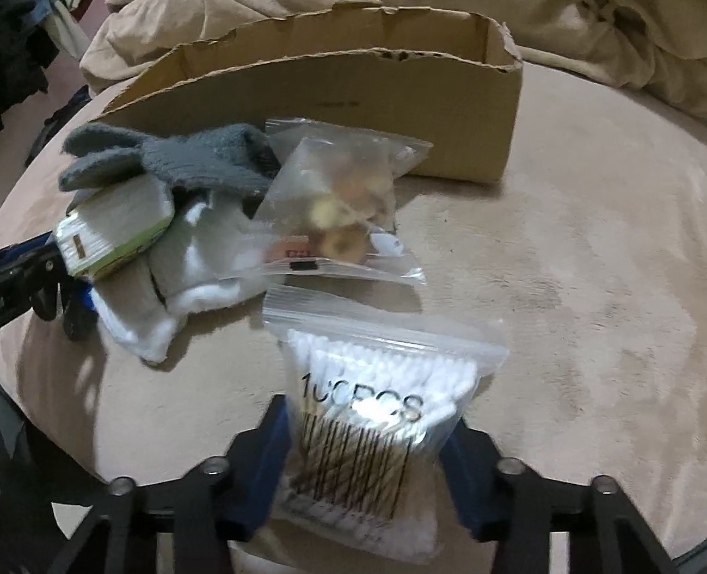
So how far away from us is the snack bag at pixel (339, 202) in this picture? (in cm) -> 12.2cm
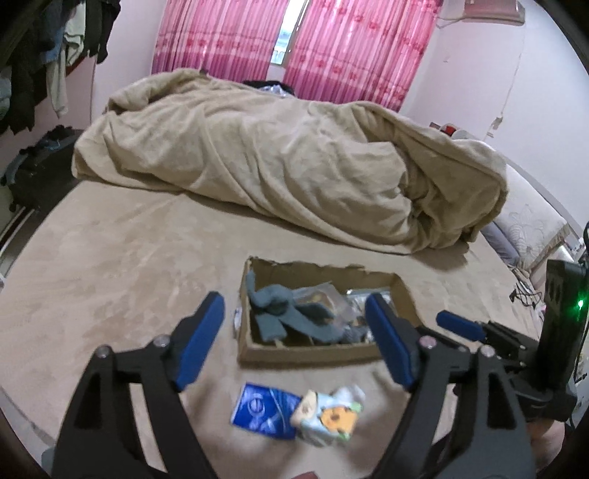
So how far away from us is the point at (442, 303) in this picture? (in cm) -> 43.3cm
